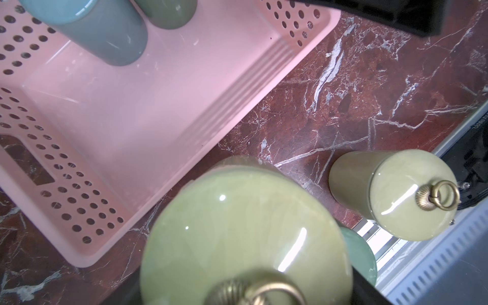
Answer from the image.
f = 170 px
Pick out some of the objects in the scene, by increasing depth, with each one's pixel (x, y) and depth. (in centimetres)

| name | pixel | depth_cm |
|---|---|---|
| blue-gray cup | [113, 31] | 18.6 |
| pink plastic basket | [112, 141] | 23.7 |

